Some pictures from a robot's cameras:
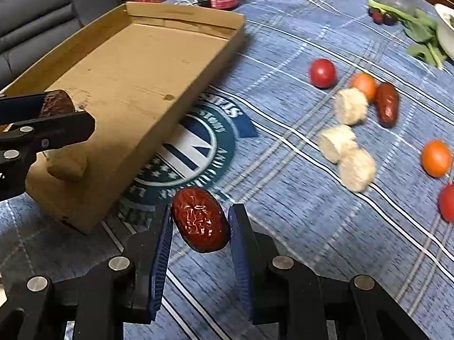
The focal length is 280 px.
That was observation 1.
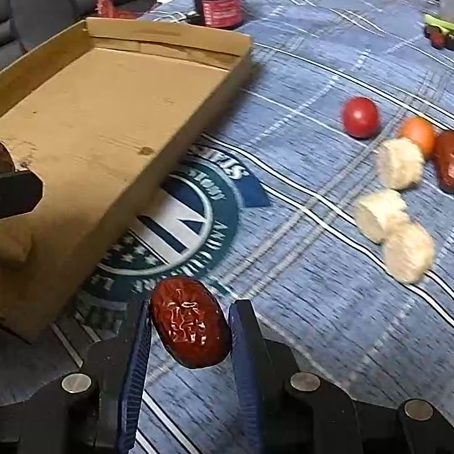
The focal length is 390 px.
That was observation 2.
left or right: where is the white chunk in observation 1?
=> right
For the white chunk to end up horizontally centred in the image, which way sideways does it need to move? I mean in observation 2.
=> left
